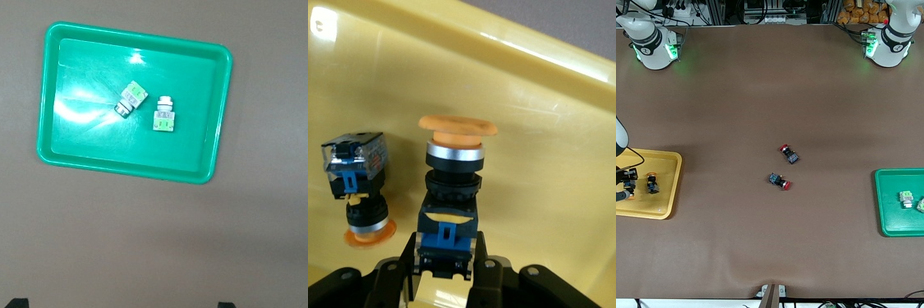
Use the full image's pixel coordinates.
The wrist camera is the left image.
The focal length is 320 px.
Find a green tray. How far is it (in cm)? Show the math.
Position in the image: (83, 139)
Edge pixels: (40, 90), (223, 117)
Size in pixels = √((223 − 40)² + (117 − 90)²) = 185 px
Actual size ≈ 33.9 cm
Distance from the camera = focal length × actual size / size in pixels = 320 × 33.9 / 185 = 58.6 cm
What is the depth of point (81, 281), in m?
0.67
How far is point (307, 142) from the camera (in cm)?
62.5
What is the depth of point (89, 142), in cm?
61.8
